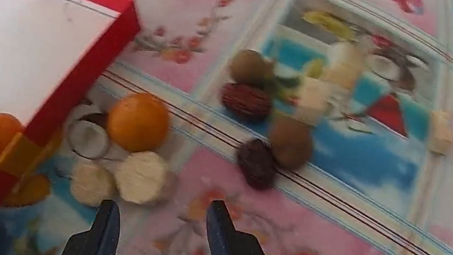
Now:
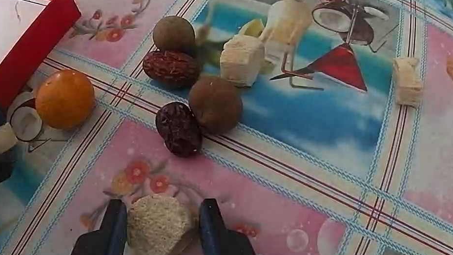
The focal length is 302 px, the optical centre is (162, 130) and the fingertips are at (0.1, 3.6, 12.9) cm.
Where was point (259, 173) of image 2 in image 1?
[320, 207]
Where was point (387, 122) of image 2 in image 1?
[422, 167]
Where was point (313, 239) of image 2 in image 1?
out of view
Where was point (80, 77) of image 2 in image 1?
[159, 103]
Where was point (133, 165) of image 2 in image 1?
[207, 193]
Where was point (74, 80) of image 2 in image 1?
[154, 105]
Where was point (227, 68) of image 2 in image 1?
[303, 111]
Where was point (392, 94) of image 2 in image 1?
[427, 142]
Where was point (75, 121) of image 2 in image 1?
[153, 147]
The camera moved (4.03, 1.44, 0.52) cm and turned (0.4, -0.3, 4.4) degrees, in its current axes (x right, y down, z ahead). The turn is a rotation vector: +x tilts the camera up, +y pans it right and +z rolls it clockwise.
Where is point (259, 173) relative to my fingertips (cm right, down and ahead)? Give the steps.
In image 1: (320, 207)
Lens distortion: too large to triangulate
Estimated depth: about 12.8 cm
Right of the camera: about 4.3 cm
Down from the camera: about 1.9 cm
Offset = (right, down, depth) - fingertips = (4.3, 1.9, 12.8) - (0.1, 3.6, 12.9) = (4.2, -1.7, -0.1) cm
Would the fingertips close on that exact spot? maybe
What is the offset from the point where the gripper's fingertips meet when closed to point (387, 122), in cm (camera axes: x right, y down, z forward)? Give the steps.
In image 1: (422, 167)
Lens distortion: too large to triangulate
Estimated depth: about 12.0 cm
Right of the camera: about 11.2 cm
Down from the camera: about -0.4 cm
Offset = (right, down, depth) - fingertips = (11.2, -0.4, 12.0) - (0.1, 3.6, 12.9) = (11.1, -4.0, -0.9) cm
Would the fingertips close on that exact spot? no
